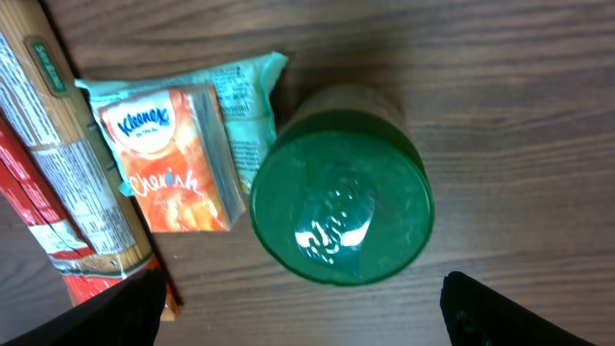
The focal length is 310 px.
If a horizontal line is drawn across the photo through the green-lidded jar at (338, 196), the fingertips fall below it.
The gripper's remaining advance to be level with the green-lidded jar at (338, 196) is 0.022 metres.
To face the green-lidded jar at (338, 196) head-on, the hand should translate 0.012 metres to the right and 0.019 metres up.
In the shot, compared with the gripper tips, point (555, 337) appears lower.
